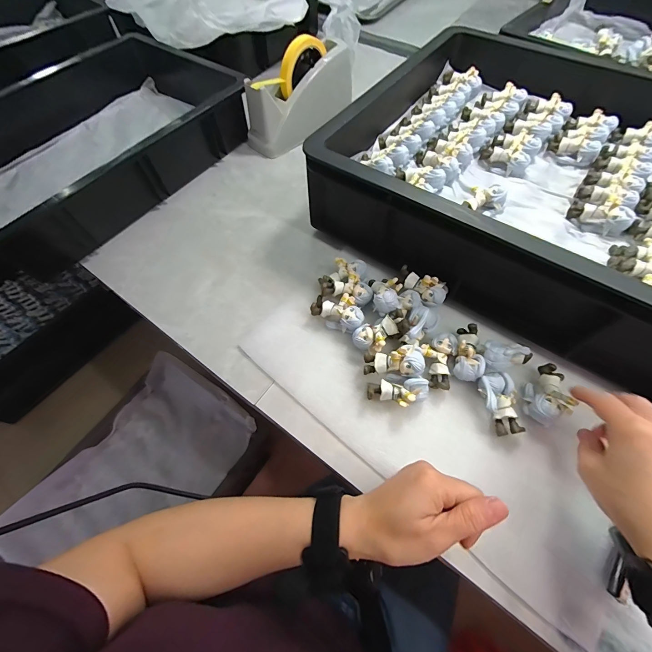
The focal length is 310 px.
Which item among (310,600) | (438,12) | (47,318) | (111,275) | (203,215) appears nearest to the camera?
(310,600)

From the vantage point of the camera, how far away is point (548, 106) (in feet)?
1.544

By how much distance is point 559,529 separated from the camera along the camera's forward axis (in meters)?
0.282

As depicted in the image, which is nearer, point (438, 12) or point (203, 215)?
point (203, 215)

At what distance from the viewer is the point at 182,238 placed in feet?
1.520

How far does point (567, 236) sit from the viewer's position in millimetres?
377

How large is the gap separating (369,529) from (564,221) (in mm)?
415

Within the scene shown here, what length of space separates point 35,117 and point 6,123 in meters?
0.045

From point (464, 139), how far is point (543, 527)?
46.2 cm

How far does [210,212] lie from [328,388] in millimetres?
338

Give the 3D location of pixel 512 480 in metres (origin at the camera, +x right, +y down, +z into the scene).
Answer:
(0.181, 0.150, 0.305)

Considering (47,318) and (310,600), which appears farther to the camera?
(47,318)

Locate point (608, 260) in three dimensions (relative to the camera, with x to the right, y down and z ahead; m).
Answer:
(0.317, -0.073, 0.353)

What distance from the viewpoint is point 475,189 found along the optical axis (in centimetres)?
38.6

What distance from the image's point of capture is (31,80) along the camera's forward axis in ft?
1.743

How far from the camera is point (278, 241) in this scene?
457 millimetres

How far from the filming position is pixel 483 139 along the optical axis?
433 mm

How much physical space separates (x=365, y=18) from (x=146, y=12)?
50.9cm

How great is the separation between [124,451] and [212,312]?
0.716 m

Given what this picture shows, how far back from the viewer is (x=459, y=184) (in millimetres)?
426

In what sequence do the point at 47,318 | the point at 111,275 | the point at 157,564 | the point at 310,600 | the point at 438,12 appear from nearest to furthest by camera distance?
the point at 157,564
the point at 310,600
the point at 111,275
the point at 438,12
the point at 47,318

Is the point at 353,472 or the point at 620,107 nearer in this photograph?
the point at 353,472

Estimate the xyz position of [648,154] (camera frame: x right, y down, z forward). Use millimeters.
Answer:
(421, -224, 410)
